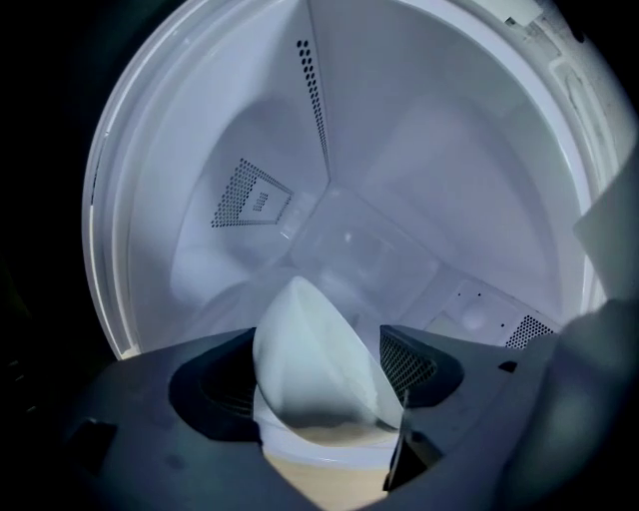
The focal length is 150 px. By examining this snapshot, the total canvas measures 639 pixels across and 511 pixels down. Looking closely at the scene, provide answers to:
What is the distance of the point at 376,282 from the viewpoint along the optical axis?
29.0cm

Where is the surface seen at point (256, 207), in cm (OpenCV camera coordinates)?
(-6.6, -4.7, 14.0)

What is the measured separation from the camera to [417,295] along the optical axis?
0.273 meters

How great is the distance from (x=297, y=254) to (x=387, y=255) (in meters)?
0.175

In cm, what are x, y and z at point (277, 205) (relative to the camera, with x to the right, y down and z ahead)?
(-5.5, -6.0, 17.6)

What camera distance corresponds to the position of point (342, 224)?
0.274 meters

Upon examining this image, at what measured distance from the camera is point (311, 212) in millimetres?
269

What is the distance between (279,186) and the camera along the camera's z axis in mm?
149

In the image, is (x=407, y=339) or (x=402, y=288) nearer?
(x=407, y=339)

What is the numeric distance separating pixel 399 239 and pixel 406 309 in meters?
0.149

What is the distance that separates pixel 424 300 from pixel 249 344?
0.300 m

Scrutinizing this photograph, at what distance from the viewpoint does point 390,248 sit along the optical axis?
0.274 m

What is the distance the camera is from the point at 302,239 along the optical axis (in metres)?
0.282

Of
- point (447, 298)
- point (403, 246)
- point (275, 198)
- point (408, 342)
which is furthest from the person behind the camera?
point (403, 246)

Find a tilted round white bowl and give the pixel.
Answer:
(315,375)

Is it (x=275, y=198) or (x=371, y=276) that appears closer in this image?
(x=275, y=198)

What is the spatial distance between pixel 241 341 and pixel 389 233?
278 millimetres

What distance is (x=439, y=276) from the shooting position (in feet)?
0.808
